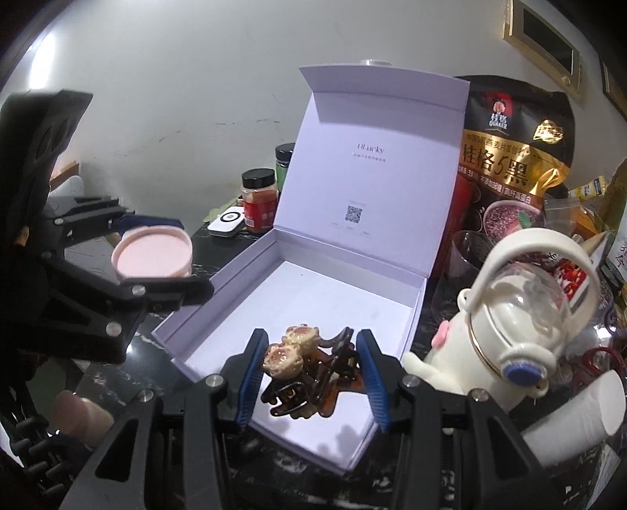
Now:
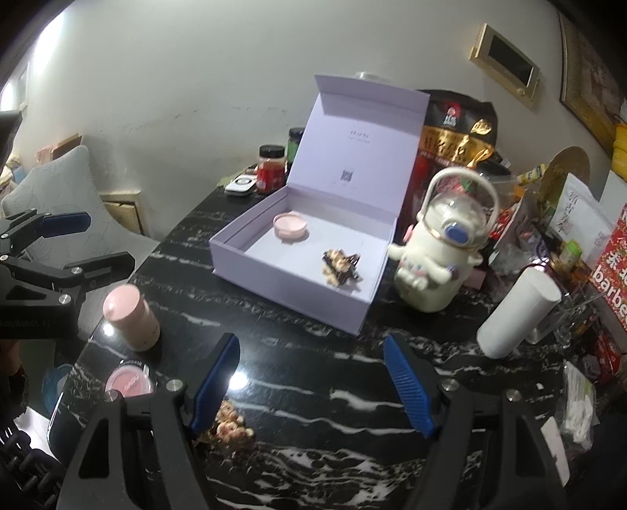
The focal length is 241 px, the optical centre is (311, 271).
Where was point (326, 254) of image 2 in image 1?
hidden
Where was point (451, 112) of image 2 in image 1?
[499, 108]
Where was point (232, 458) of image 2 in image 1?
out of view
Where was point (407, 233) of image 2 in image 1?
[440, 332]
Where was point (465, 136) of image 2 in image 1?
[525, 146]
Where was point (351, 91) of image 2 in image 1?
[353, 86]
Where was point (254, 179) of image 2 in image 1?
[242, 213]
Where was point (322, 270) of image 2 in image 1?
hidden
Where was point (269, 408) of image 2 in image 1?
out of view
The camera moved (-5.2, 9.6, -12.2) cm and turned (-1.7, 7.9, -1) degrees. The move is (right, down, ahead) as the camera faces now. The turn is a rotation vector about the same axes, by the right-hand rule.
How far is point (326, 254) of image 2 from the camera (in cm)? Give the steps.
In image 1: hidden, so can't triangulate
Estimated depth ≈ 34.5 cm
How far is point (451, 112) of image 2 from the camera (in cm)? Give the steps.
In image 1: (499, 108)
Lens distortion: too large to triangulate
Estimated depth ≈ 32.5 cm
